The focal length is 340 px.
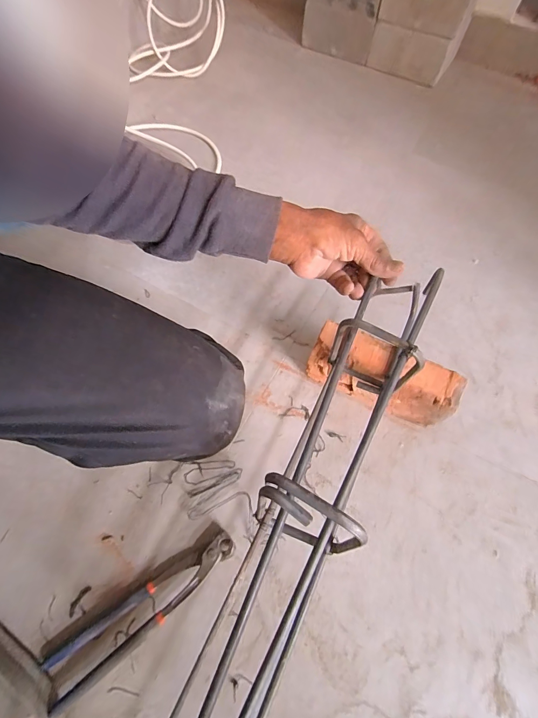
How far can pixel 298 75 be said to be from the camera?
89.1 cm

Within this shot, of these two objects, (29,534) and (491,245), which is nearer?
(29,534)

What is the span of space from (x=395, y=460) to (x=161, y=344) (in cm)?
35.0

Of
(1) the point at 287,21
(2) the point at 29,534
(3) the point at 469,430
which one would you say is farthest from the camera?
(1) the point at 287,21

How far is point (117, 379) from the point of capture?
293mm

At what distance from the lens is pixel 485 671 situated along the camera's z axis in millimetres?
381

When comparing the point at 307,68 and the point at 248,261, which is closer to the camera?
the point at 248,261

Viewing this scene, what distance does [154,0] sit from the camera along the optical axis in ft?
2.67

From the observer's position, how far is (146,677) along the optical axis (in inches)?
14.68

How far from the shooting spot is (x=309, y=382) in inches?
20.47

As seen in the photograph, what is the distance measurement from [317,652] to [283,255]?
0.43m

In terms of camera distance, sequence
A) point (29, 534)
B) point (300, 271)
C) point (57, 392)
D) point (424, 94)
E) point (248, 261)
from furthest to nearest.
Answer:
point (424, 94), point (248, 261), point (29, 534), point (300, 271), point (57, 392)

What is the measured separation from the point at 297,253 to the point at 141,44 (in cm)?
97.5

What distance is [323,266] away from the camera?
37.1 centimetres

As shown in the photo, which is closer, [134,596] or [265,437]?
[134,596]

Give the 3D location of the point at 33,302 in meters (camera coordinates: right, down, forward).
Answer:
(-0.198, -0.048, 0.286)

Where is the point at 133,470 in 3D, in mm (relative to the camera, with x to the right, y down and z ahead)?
(-179, 147, 457)

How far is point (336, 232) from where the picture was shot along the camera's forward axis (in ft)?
1.07

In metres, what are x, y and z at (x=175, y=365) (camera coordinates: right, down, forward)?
(-0.085, 0.006, 0.312)

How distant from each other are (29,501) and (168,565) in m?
0.19

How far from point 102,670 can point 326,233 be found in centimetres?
49.7

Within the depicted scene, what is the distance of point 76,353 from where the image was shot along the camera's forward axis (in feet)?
0.93

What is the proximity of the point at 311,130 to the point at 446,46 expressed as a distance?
38.4cm
